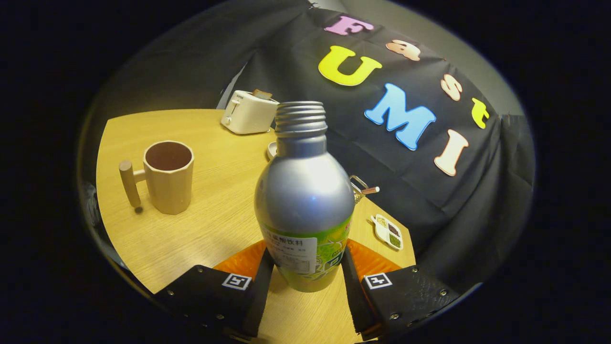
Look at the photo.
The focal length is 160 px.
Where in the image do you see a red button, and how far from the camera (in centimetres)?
The camera can't see the red button from here.

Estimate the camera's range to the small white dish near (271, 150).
51.8 centimetres from the camera.

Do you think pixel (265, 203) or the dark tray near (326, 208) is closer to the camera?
This photo doesn't show any dark tray.

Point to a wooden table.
(210, 224)

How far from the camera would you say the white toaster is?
The depth is 50.0 centimetres.

